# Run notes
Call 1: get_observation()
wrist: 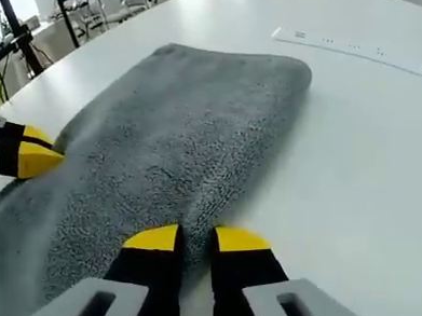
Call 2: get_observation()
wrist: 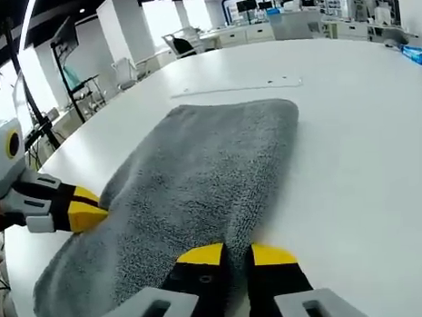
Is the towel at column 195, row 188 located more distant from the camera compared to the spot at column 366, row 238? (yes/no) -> yes
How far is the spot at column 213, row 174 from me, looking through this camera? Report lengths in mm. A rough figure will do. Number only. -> 152
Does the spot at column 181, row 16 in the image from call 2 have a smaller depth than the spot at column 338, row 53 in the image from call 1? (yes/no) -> no
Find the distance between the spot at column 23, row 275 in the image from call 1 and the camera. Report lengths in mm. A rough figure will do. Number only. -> 103
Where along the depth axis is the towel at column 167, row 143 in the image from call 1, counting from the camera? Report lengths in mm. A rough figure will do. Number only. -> 152
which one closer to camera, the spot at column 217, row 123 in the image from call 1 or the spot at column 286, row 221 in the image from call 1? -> spot at column 286, row 221 in the image from call 1
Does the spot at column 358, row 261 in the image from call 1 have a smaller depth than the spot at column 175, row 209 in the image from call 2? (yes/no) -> yes
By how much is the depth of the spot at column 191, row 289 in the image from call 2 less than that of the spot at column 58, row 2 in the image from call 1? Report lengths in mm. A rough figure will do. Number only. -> 988
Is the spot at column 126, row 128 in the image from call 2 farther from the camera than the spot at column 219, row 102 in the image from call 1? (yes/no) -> yes
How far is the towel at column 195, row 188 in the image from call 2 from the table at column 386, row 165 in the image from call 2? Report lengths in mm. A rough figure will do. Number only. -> 173
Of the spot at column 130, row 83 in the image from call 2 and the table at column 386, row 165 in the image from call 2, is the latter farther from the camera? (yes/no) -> no
